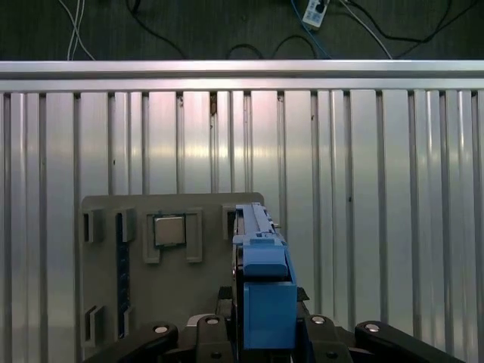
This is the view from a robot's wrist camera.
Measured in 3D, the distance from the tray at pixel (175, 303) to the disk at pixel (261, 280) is 26 centimeters.
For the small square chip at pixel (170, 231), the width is 3 centimeters.
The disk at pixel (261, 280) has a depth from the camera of 12 centimeters.
